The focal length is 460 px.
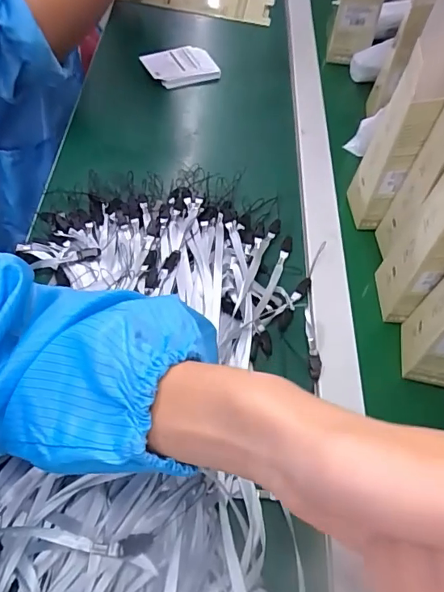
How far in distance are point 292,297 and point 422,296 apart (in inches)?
4.72

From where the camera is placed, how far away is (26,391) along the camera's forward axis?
27.3cm

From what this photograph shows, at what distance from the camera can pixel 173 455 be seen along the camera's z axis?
0.788ft

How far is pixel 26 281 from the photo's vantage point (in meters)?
0.390

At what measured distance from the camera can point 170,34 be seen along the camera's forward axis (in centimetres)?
86.7

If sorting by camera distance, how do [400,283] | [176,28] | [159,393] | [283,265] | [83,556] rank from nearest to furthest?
1. [159,393]
2. [83,556]
3. [400,283]
4. [283,265]
5. [176,28]

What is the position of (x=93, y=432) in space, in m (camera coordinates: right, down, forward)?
(-0.071, 0.074, 0.253)

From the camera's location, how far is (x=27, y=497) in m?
0.340

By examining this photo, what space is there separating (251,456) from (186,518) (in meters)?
0.164

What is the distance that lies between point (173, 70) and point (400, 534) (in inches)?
27.00

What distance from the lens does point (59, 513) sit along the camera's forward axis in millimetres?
331

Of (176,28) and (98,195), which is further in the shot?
(176,28)

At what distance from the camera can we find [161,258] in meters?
0.460

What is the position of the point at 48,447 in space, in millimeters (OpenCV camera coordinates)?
(-102, 89, 271)

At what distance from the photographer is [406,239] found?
446 millimetres

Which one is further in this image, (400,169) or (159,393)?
(400,169)

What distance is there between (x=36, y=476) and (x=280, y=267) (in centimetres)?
30.0

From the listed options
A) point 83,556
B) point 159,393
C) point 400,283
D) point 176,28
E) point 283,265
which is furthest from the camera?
point 176,28

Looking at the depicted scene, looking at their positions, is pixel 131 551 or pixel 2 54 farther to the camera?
pixel 2 54

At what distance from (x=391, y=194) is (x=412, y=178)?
0.036 metres

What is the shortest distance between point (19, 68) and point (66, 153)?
0.356 ft

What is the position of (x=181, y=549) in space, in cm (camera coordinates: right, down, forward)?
(-2.8, 17.2, 31.9)

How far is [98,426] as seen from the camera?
25.3cm
